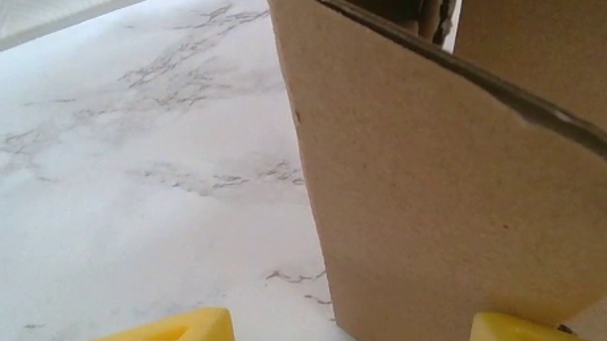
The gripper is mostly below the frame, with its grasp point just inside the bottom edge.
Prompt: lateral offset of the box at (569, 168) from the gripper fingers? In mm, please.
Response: Right by 24 mm.

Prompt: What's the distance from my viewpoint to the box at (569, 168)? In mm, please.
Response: 58 mm.

